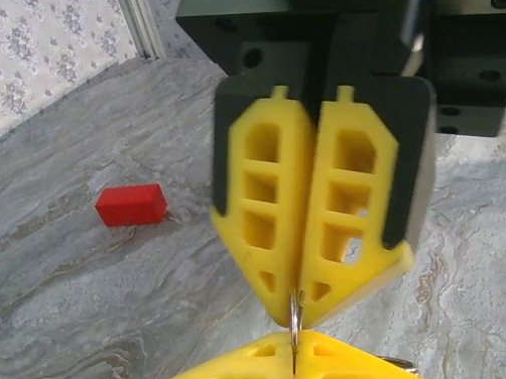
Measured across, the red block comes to 39 mm.
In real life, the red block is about 67 mm long.
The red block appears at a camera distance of 388 mm.
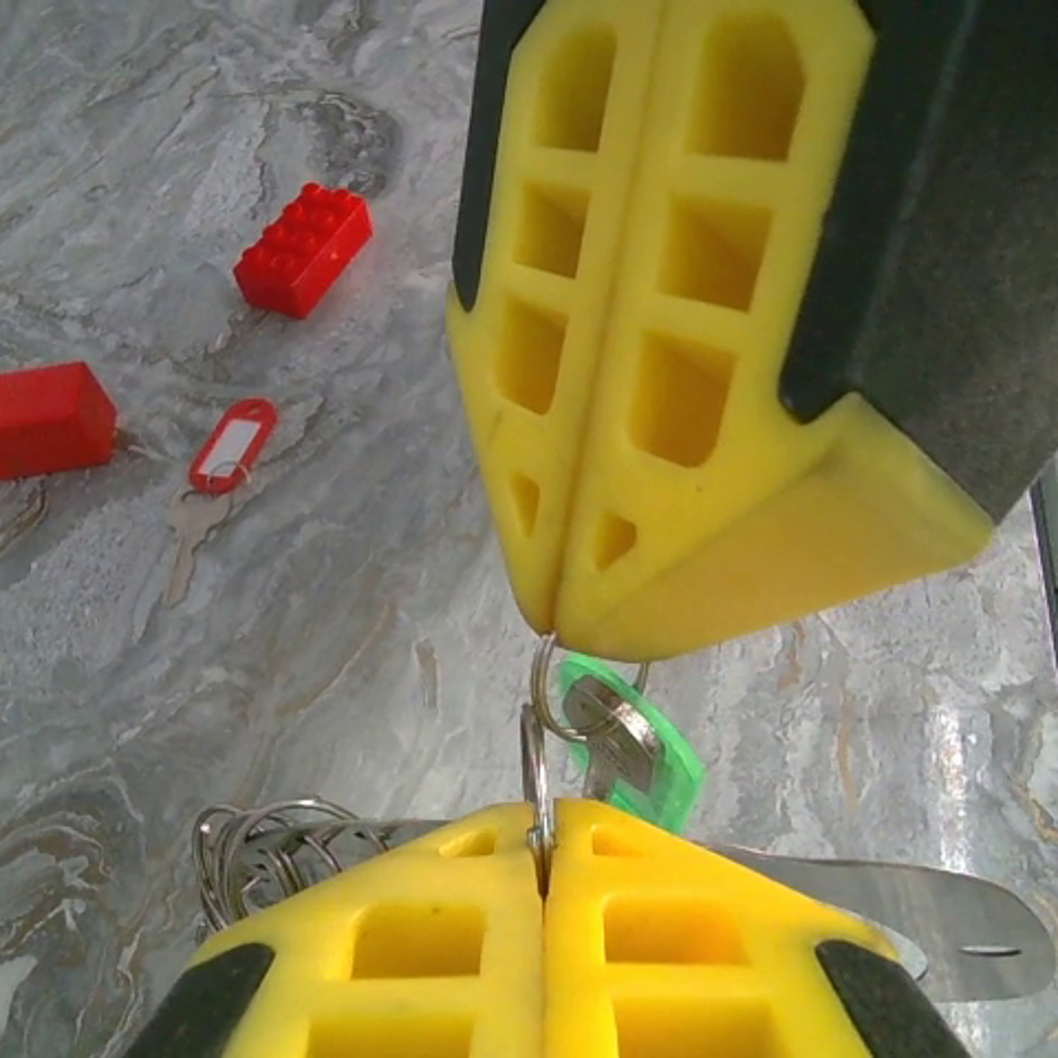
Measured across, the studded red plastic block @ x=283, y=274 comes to 35 mm.
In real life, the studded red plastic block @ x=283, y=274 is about 66 mm long.
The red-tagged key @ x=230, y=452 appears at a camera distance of 336 mm.
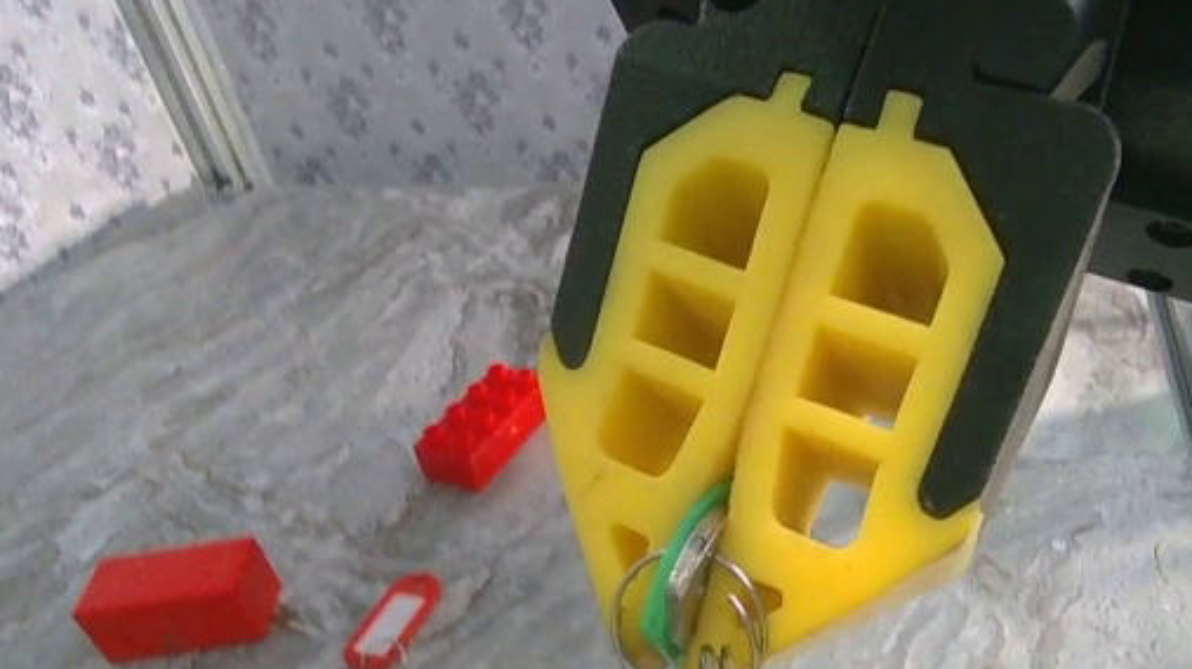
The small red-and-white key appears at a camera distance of 355 mm.
